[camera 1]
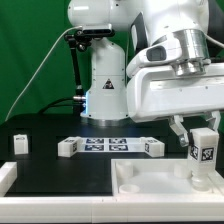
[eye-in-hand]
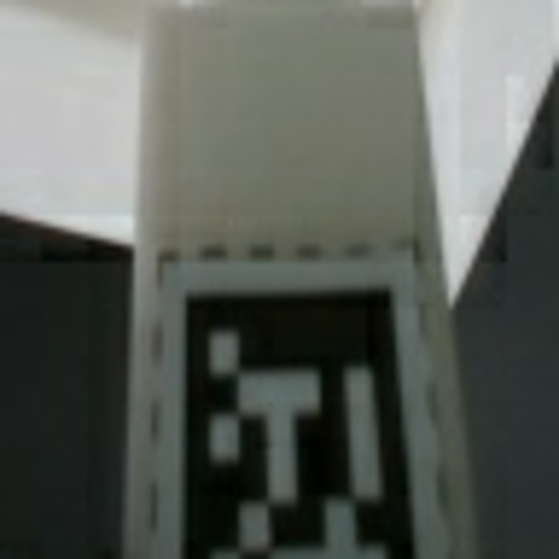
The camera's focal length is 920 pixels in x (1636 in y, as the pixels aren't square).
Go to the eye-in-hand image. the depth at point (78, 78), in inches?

5.8 inches

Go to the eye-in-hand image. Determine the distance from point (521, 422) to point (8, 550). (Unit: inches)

5.4 inches

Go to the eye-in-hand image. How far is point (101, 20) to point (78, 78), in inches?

0.3 inches

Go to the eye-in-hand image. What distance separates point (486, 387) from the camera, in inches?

9.3 inches

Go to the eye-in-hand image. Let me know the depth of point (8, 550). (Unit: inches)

9.8 inches

